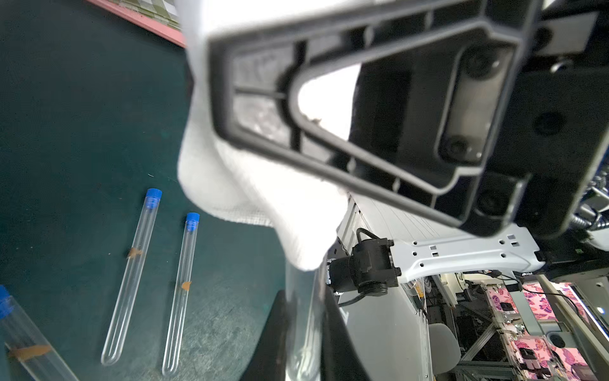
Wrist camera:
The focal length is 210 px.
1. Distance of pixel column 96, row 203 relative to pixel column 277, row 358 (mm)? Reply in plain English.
Approximately 260 millimeters.
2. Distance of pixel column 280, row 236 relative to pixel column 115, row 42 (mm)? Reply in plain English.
Approximately 404 millimeters.
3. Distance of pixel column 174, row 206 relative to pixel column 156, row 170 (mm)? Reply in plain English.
Approximately 51 millimeters.
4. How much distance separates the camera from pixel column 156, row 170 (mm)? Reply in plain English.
Roughly 276 millimeters.
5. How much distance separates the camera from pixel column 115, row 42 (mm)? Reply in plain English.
Its depth is about 300 millimeters.
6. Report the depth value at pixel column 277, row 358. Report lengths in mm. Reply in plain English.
The depth is 61 millimeters.
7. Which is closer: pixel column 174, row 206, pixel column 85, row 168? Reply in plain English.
Pixel column 85, row 168 is closest.
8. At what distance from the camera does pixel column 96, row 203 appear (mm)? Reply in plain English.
220 millimeters, roughly.
